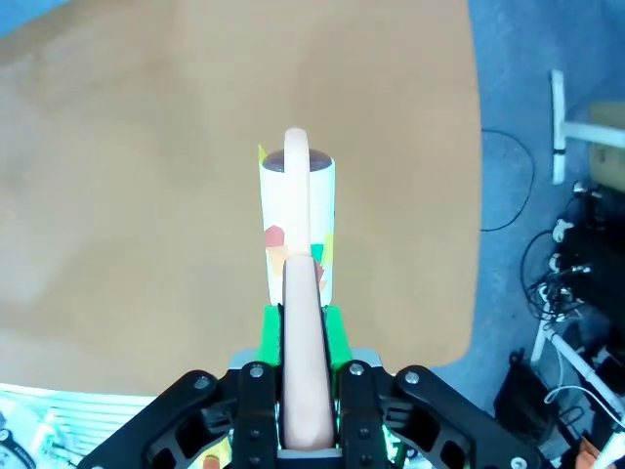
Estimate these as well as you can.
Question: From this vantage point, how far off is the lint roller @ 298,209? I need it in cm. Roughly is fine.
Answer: 17 cm.

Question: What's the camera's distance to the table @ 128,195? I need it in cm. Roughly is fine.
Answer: 39 cm.

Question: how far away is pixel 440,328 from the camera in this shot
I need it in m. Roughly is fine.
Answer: 0.47 m.

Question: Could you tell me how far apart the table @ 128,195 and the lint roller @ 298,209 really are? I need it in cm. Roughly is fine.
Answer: 31 cm.

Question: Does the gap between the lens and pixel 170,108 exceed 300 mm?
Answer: Yes.

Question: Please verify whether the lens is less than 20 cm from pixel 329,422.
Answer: Yes.

